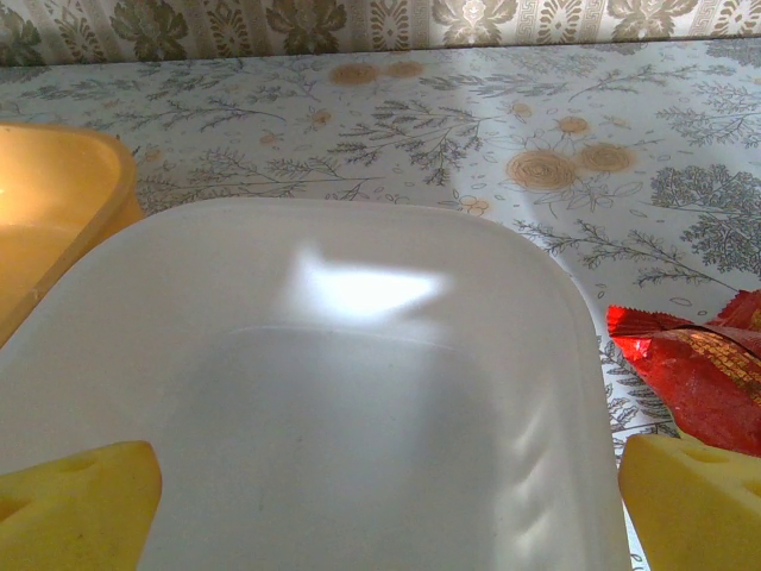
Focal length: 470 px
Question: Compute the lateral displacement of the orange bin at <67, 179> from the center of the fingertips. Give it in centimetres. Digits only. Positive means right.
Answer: -17.8

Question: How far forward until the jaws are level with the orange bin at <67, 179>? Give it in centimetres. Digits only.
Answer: 19.2

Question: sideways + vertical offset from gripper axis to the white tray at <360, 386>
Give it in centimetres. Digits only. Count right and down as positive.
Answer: (-1.0, 4.2)

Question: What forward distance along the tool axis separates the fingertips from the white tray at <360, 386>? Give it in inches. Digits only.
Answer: 3.2

